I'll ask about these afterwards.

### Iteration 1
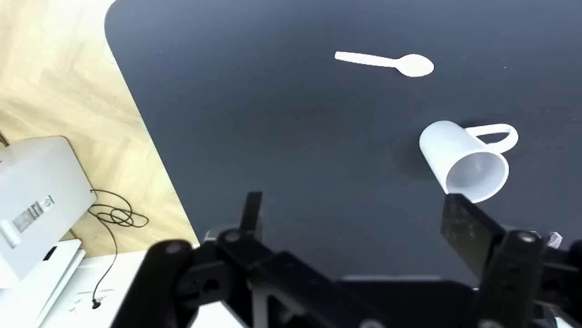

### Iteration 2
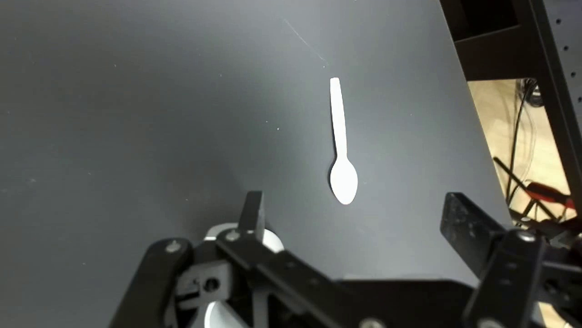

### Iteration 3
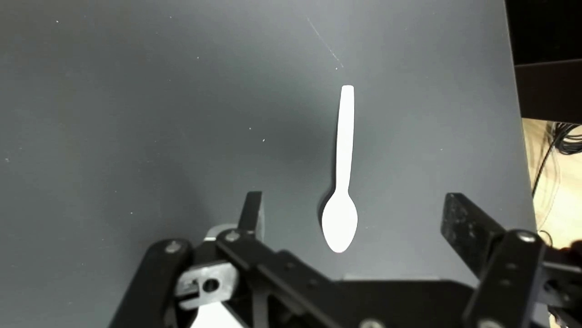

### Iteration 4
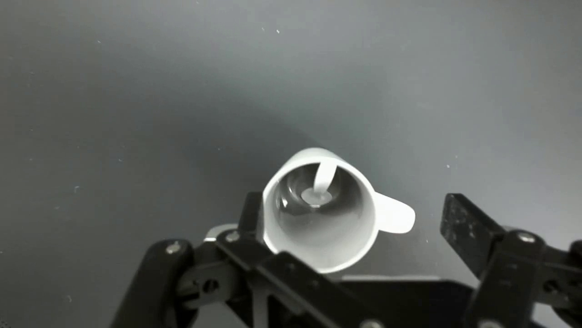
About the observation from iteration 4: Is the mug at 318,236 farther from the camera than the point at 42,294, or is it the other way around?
point at 42,294
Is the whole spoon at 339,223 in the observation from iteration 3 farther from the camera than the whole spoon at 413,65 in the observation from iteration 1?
no
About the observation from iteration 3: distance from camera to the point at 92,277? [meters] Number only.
0.316
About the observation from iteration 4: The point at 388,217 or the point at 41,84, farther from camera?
point at 41,84
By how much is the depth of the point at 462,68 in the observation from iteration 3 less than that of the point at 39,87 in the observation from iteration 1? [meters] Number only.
1.090
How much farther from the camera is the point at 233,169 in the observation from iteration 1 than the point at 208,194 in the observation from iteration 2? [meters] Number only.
0.210
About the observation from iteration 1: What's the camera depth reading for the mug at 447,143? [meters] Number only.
0.482
